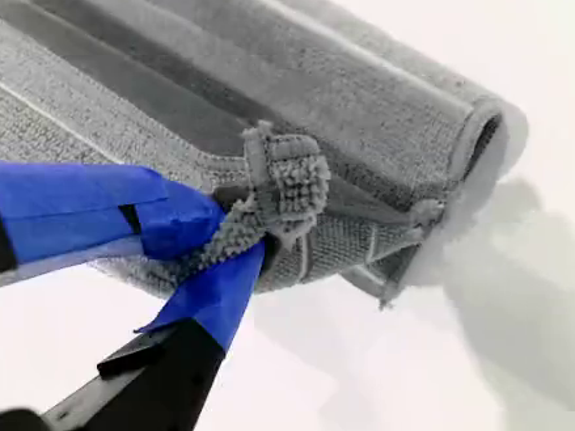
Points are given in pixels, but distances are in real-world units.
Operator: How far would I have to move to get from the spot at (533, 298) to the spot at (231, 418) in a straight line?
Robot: around 13.6 cm
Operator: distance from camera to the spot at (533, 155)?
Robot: around 19.2 cm
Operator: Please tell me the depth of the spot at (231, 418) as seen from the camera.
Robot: around 25.8 cm
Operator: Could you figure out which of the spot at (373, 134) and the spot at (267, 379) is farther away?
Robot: the spot at (267, 379)
